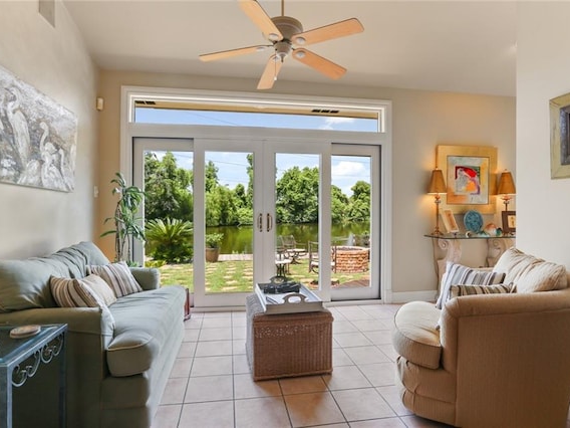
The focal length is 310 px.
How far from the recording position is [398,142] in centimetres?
411

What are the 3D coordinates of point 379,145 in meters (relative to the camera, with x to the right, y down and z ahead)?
(1.22, -0.89, 4.11)

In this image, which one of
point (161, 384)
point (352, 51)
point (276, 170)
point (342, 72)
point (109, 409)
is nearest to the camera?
point (109, 409)

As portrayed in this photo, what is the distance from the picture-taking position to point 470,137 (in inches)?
170

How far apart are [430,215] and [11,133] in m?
4.33

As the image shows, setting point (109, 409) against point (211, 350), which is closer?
point (109, 409)

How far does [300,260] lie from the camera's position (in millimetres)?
3991

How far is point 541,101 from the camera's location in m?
2.30

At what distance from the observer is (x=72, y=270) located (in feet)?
7.15

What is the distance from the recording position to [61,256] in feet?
7.28

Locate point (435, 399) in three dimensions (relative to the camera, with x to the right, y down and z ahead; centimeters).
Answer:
(80, 99, 171)

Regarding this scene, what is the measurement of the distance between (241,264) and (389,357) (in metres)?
1.96

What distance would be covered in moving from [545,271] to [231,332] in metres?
2.53

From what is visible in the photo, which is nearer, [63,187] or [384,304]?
[63,187]

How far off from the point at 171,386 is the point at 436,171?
3745mm

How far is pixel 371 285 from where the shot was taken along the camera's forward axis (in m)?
4.20

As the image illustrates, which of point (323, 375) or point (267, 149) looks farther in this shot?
point (267, 149)

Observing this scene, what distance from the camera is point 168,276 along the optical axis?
149 inches

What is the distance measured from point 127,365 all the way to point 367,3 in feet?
9.98

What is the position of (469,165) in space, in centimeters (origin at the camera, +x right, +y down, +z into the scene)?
(243, -64, 423)

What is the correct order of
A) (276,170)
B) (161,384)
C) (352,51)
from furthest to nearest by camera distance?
(276,170), (352,51), (161,384)

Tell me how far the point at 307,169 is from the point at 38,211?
8.97 feet

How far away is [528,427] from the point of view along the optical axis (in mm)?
1679
